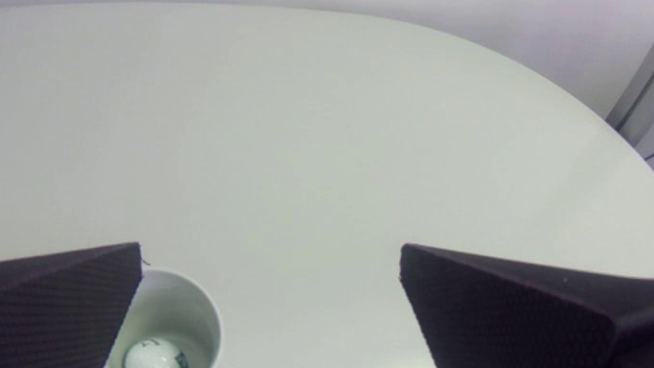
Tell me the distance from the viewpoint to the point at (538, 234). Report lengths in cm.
Roughly 43.3 centimetres.
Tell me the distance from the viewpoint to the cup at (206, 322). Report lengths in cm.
Roughly 24.5 centimetres.
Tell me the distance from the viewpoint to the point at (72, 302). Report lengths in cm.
Roughly 7.3 centimetres.
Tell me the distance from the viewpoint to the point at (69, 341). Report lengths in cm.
Roughly 7.1 centimetres.
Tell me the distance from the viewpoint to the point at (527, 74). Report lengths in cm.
Roughly 62.7 centimetres.
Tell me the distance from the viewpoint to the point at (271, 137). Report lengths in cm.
Roughly 45.3 centimetres.
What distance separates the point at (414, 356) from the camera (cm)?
About 33.5 centimetres from the camera.
